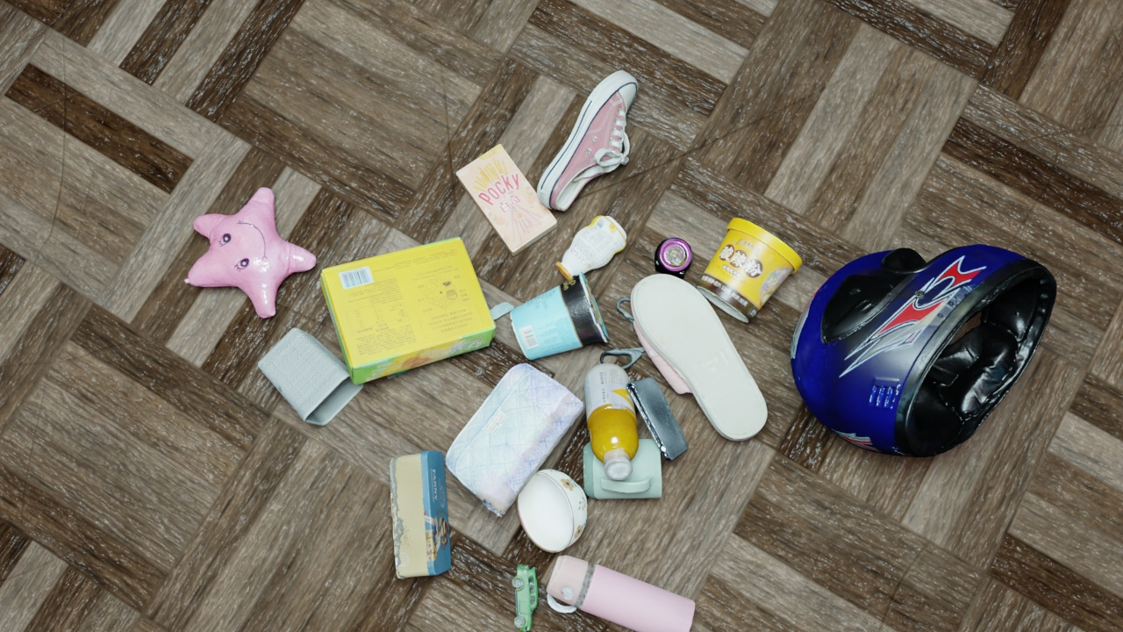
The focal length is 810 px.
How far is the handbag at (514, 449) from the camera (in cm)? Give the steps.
Edges: (555, 380), (470, 491)
Real size ≈ 19.5 cm
Size in pixels = √((555 - 470)² + (491 - 380)²) = 140 px
Depth = focal length × real size / size in pixels = 810 × 19.5 / 140 = 112.8 cm
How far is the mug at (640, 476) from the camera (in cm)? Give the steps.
Edges: (583, 469), (661, 469)
Real size ≈ 10.8 cm
Size in pixels = 661 - 583 = 78 px
Depth = focal length × real size / size in pixels = 810 × 10.8 / 78 = 112.2 cm
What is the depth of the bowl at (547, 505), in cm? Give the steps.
Edges: (550, 469), (550, 553)
Real size ≈ 11.7 cm
Size in pixels = 553 - 469 = 84 px
Depth = focal length × real size / size in pixels = 810 × 11.7 / 84 = 112.8 cm
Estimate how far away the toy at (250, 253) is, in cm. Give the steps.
Edges: (205, 214), (271, 316)
Real size ≈ 18.3 cm
Size in pixels = √((271 - 205)² + (316 - 214)²) = 121 px
Depth = focal length × real size / size in pixels = 810 × 18.3 / 121 = 122.5 cm
